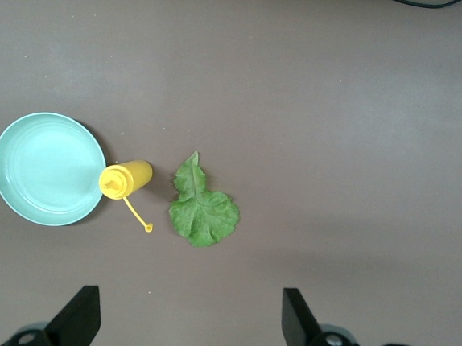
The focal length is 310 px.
Input: Sliding the green lettuce leaf toward the yellow squeeze bottle at (121,179)? Push it right or left, as the camera sees it?
A: right
B: left
Output: B: left
Input: In which direction, leftward or rightward from the camera, would a sideways sweep of the green lettuce leaf bring it into contact with the yellow squeeze bottle at (121,179)?
A: leftward
B: rightward
Output: A: leftward
